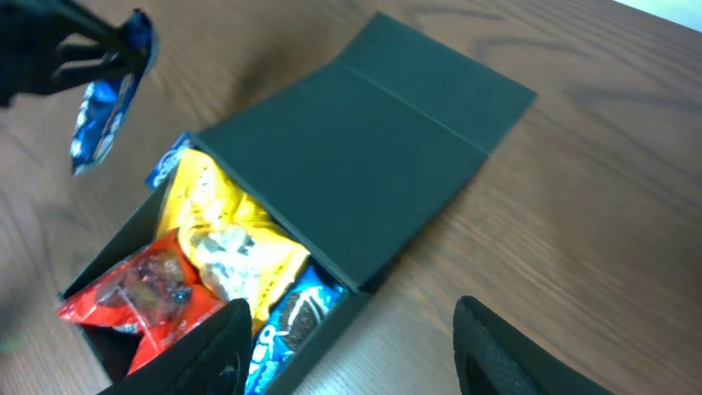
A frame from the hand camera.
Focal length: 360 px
Is the gap between the camera and point (x=206, y=113) smaller than 7 inches? No
So how far away from us is point (x=438, y=18) in this picture, in inches? 15.2 inches
Checking: how far is point (x=438, y=18) from point (x=365, y=42), in inches? 3.2 inches
